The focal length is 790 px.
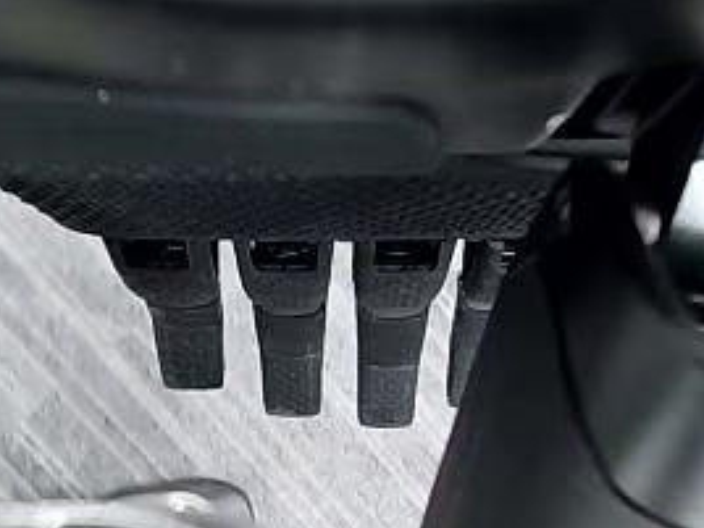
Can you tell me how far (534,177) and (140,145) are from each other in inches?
1.46

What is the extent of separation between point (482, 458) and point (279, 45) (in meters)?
0.037

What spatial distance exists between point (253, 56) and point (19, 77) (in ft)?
0.059

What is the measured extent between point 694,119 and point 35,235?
1.812 ft

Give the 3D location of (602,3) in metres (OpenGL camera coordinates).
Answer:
(0.015, 0.016, -0.052)

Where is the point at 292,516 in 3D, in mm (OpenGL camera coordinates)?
(-44, -187, -571)

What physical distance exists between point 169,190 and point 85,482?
0.513 m

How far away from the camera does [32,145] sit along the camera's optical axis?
0.229ft

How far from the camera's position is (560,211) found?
66 millimetres

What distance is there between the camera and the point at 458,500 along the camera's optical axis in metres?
0.071

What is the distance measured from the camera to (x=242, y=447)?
56.9 centimetres

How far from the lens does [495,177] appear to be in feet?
0.265

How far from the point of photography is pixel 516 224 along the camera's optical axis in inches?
3.56

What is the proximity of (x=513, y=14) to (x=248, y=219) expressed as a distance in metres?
0.051

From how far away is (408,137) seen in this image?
0.214 ft

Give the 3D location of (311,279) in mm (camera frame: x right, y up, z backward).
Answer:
(-7, -3, -139)

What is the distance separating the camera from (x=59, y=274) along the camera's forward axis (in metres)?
0.557

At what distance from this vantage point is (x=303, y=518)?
1.876ft
